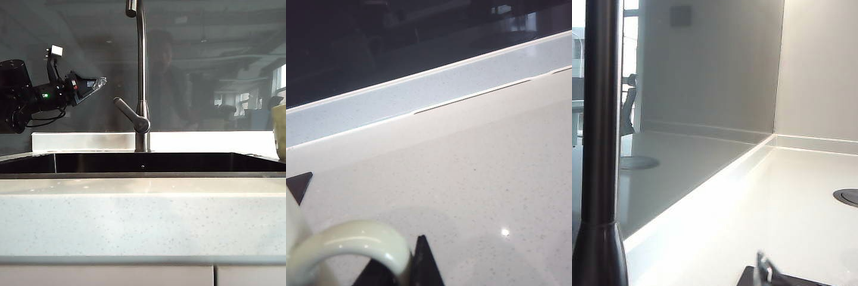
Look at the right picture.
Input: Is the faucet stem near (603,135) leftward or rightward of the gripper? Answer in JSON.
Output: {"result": "left"}
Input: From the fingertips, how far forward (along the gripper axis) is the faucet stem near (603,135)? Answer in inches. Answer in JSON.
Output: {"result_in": 4.6}
